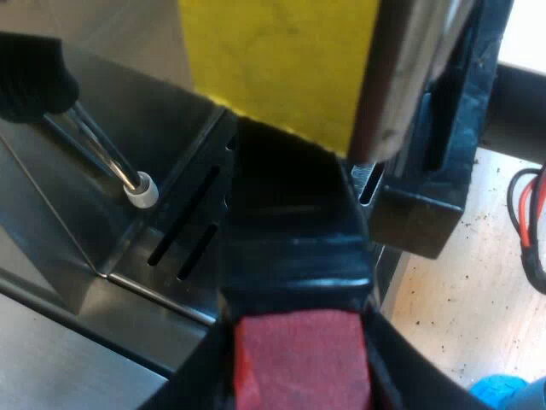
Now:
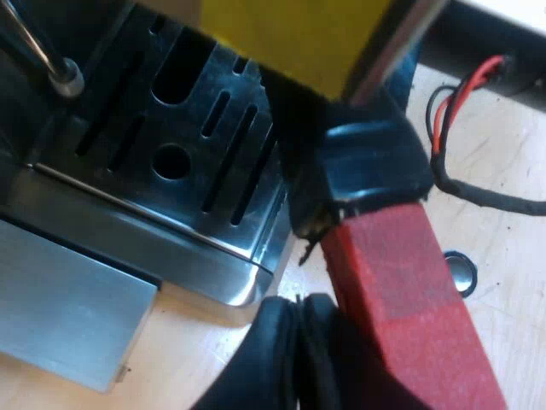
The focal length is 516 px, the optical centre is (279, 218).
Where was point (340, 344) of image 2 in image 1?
on the gripper
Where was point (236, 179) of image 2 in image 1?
hidden
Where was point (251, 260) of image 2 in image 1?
hidden
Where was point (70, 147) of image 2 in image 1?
[143, 257]
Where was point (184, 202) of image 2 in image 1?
hidden
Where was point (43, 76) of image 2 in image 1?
[121, 189]
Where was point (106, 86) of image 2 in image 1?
[182, 199]
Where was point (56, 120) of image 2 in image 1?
[133, 232]
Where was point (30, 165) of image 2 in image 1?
[104, 275]
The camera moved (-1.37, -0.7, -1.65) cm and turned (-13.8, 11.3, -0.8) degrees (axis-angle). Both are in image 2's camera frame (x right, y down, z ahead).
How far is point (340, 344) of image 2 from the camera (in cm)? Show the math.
In image 1: it moves with the camera, so can't triangulate
Depth ≈ 9.1 cm
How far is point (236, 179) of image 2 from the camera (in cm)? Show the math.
In image 1: hidden, so can't triangulate
Depth ≈ 25.7 cm
